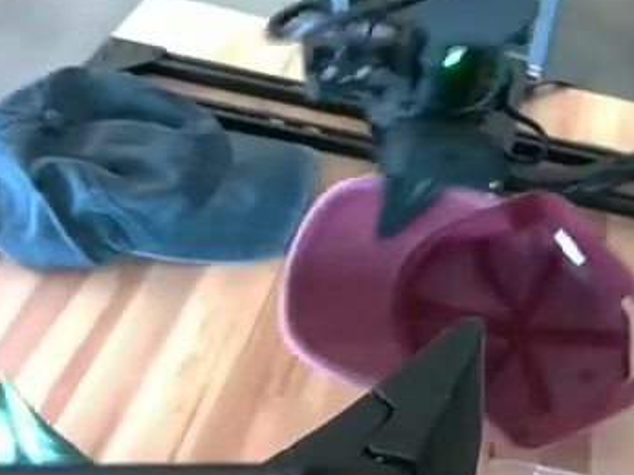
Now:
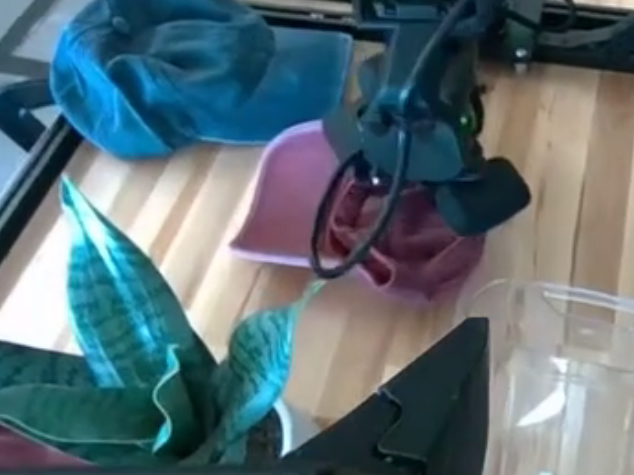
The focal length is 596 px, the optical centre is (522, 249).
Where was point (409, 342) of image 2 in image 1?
out of view
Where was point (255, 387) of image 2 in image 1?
out of view
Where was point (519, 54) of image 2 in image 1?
[492, 185]
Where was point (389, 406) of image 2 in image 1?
on the gripper
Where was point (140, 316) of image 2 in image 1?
out of view
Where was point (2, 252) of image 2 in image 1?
out of view
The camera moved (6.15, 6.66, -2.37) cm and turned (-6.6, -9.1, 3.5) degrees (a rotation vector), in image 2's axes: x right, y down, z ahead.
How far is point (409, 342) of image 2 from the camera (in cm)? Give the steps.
In image 1: out of view, so can't triangulate
Estimated depth ≈ 48.8 cm
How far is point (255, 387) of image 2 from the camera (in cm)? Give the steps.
In image 1: out of view, so can't triangulate
Estimated depth ≈ 30.5 cm
